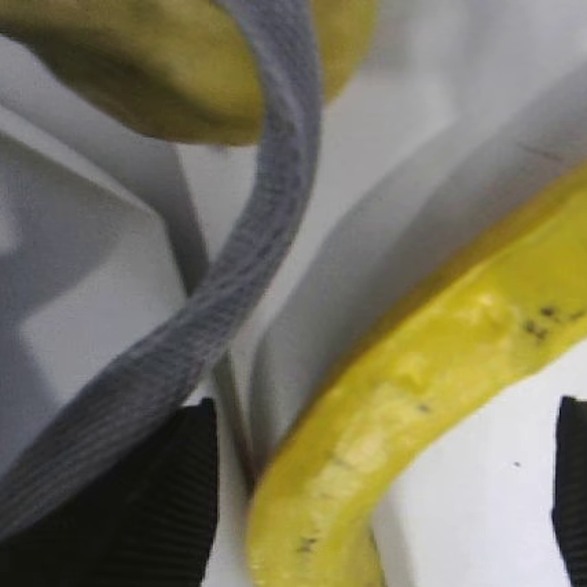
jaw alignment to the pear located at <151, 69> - 3.9 centimeters left; 6.2 centimeters up
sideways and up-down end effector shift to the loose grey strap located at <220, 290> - 2.5 centimeters left; 3.2 centimeters up
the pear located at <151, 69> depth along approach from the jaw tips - 2.7 centimeters
